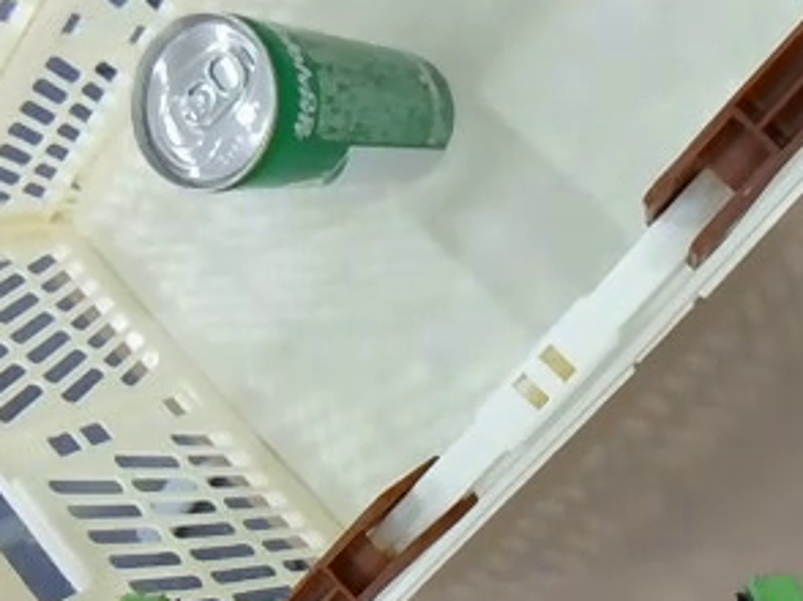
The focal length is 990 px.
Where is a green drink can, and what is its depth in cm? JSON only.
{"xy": [249, 102], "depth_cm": 26.5}
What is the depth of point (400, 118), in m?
0.33
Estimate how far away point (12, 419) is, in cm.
34.0
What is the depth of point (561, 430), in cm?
19.7
